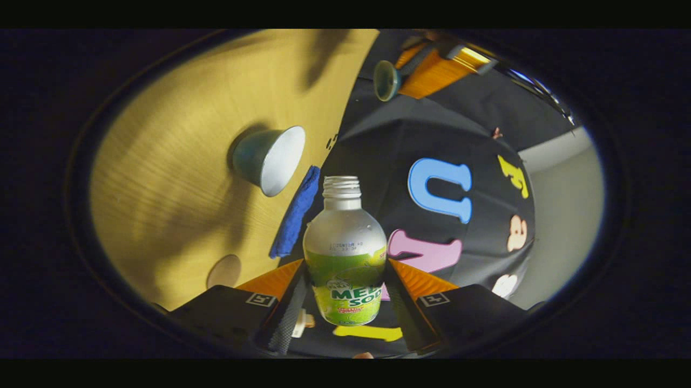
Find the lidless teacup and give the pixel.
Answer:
[270,159]

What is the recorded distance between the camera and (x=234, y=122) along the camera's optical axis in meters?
0.10

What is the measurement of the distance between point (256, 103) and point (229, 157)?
7.0 centimetres

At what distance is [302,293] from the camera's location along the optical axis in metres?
0.11

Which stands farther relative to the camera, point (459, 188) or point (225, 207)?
point (459, 188)

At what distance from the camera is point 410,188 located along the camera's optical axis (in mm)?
584

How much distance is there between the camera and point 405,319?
6.8 centimetres

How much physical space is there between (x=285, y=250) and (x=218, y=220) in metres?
0.31

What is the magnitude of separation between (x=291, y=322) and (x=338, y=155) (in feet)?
2.21

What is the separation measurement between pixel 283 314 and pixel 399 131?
0.79 metres

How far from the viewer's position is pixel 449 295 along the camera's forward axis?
64 mm

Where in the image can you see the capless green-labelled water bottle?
(345, 258)

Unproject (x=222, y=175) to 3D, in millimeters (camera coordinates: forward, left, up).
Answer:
(125, 125, 36)

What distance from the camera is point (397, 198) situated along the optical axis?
584 mm

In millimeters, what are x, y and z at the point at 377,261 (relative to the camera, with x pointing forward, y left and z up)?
(112, -23, -45)

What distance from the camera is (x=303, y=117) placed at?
24.1 centimetres

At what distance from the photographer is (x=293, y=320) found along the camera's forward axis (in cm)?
7.3

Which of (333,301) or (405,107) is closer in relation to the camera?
(333,301)
